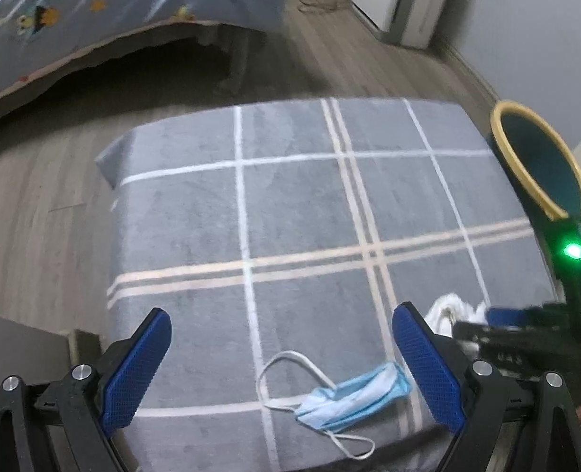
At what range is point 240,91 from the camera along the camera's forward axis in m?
0.70

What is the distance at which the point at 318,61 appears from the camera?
796mm

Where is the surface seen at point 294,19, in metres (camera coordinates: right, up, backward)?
(0.020, 0.874, -0.945)

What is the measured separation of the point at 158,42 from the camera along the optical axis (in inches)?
22.27

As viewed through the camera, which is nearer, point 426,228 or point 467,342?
point 467,342

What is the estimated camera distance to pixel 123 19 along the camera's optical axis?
45.4 cm

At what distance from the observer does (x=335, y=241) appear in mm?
283

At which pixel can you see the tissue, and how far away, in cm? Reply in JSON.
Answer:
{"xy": [449, 308], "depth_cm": 24.1}

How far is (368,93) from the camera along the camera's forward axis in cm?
74.2

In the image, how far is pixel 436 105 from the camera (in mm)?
390

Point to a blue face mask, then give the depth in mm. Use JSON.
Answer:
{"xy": [354, 395], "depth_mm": 190}

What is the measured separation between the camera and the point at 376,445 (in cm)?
19.6

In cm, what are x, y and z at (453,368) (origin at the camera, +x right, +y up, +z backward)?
(4.7, -3.9, -6.8)

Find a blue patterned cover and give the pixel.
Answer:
(94, 12)

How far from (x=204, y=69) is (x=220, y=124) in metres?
0.57

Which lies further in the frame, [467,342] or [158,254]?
[158,254]

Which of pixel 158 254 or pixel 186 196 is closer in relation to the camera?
pixel 158 254

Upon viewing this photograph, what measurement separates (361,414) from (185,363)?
14.9 centimetres

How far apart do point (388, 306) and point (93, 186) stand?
24.98 inches

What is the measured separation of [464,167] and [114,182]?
0.48 metres
